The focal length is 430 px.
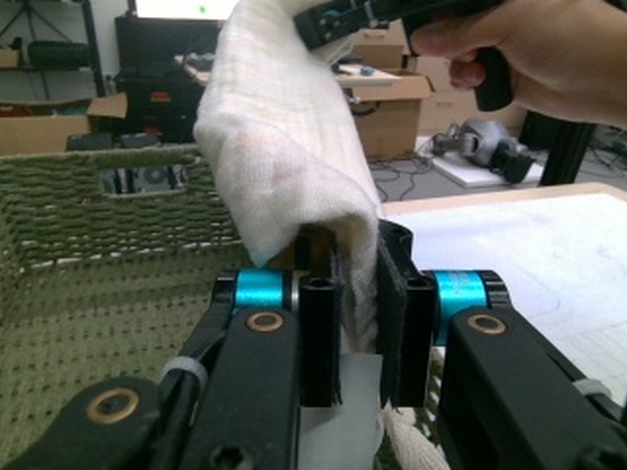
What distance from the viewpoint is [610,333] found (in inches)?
15.70

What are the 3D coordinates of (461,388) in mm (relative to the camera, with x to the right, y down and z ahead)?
(24, 25, 69)

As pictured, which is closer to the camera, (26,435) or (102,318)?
(26,435)

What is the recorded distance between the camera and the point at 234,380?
0.057 meters

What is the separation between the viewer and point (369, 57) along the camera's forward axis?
8.435 feet

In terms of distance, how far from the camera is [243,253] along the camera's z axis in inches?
18.10

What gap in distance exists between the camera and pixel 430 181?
2488 mm

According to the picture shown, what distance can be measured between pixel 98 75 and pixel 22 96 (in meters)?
0.543

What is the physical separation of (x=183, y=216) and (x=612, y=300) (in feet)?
1.500

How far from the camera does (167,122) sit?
8.704 feet

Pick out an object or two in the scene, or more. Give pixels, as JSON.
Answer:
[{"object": "towel", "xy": [285, 138]}]

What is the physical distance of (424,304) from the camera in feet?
0.266

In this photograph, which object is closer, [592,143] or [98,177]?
[98,177]

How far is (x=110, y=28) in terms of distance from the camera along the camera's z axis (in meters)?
2.633

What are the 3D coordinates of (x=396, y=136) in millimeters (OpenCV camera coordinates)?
(520, -619, 2670)

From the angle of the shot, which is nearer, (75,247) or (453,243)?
(75,247)

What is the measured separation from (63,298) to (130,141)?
153.4cm

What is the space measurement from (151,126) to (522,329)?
2.860 meters
